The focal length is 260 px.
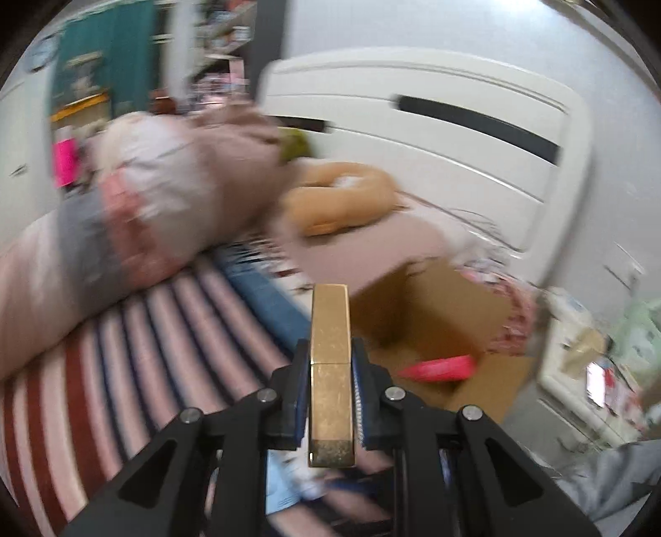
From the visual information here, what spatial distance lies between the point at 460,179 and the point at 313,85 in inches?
29.13

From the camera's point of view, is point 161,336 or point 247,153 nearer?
point 161,336

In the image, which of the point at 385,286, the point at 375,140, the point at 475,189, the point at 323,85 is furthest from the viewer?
the point at 323,85

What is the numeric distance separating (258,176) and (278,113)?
0.781 metres

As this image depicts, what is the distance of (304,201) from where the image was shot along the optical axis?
552 millimetres

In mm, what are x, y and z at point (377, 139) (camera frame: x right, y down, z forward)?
(161, -442, 782)

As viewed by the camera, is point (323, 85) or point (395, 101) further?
point (323, 85)

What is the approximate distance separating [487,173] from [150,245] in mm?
845

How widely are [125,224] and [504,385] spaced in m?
0.674

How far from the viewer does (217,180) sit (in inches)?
19.10

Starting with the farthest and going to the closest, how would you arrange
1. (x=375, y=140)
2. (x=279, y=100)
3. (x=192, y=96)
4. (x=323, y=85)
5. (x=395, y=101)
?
(x=192, y=96), (x=279, y=100), (x=323, y=85), (x=375, y=140), (x=395, y=101)

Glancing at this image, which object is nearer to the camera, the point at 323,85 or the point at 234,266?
the point at 234,266

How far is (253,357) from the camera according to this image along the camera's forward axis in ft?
1.289

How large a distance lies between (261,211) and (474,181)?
605 mm

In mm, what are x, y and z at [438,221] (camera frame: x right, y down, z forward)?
(266, -117, 585)

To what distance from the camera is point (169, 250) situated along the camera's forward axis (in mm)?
480

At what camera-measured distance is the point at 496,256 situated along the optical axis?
23.58 inches

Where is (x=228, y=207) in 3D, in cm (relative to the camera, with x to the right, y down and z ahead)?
(-23.8, -14.5, 55.7)

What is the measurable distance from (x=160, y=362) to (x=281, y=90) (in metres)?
1.263

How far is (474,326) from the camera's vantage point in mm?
301

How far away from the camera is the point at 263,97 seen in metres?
1.156

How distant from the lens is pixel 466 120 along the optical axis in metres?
0.550

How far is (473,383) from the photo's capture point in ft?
0.808
